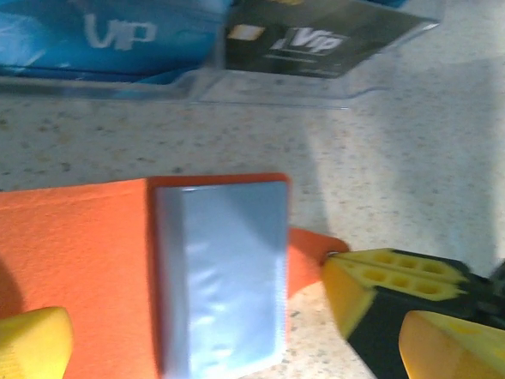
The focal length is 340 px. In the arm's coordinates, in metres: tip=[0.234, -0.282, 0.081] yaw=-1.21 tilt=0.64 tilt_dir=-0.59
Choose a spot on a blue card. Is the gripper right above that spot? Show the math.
Blue card: at (86, 35)
Spot straight below the gripper: (164, 271)
Gap right in the picture ≈ -0.029 m
Gap up in the picture ≈ 0.087 m
Picture right, in the arm's axes = (cos(yaw), sin(yaw)) = (cos(-1.21), sin(-1.21)) = (0.353, -0.936)
Picture up, in the arm's axes = (-sin(yaw), cos(yaw)) = (0.936, 0.353)
Move = gap right × picture right + gap up × picture up = -0.029 × (0.353, -0.936) + 0.087 × (0.936, 0.353) = (0.071, 0.058) m
New position = tip + move = (0.234, -0.282) + (0.071, 0.058) = (0.305, -0.224) m
Distance to move = √(0.071² + 0.058²) = 0.092 m
Lined up (within 0.02 m)? 0.092 ≥ 0.02, so no
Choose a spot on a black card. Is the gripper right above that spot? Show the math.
Black card: at (316, 39)
Spot straight below the gripper: (164, 271)
Gap right in the picture ≈ 0.060 m
Gap up in the picture ≈ 0.099 m
Picture right, in the arm's axes = (cos(yaw), sin(yaw)) = (cos(-1.21), sin(-1.21)) = (0.353, -0.936)
Picture up, in the arm's axes = (-sin(yaw), cos(yaw)) = (0.936, 0.353)
Move = gap right × picture right + gap up × picture up = 0.060 × (0.353, -0.936) + 0.099 × (0.936, 0.353) = (0.114, -0.021) m
New position = tip + move = (0.234, -0.282) + (0.114, -0.021) = (0.348, -0.303) m
Distance to move = √(0.114² + (-0.021)²) = 0.116 m
Lined up (within 0.02 m)? 0.116 ≥ 0.02, so no
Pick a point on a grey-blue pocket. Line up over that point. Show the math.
Grey-blue pocket: at (223, 284)
Spot straight below the gripper: (164, 271)
Gap right in the picture ≈ 0.026 m
Gap up in the picture ≈ -0.008 m
Picture right, in the arm's axes = (cos(yaw), sin(yaw)) = (cos(-1.21), sin(-1.21)) = (0.353, -0.936)
Picture up, in the arm's axes = (-sin(yaw), cos(yaw)) = (0.936, 0.353)
Move = gap right × picture right + gap up × picture up = 0.026 × (0.353, -0.936) + (-0.008) × (0.936, 0.353) = (0.002, -0.027) m
New position = tip + move = (0.234, -0.282) + (0.002, -0.027) = (0.236, -0.309) m
Distance to move = √(0.002² + (-0.027)²) = 0.027 m
Already lined up (within 0.02 m)? 0.027 ≥ 0.02, so no
